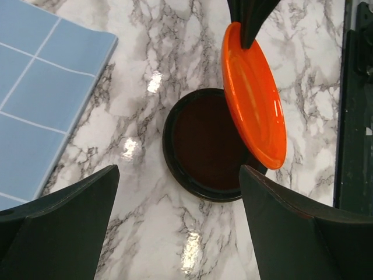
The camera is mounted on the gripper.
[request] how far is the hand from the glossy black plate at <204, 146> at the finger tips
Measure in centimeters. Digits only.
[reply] 15.5
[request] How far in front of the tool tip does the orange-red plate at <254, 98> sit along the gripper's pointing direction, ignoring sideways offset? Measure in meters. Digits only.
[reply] 0.118
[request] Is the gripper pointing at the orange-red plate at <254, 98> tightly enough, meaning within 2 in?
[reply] No
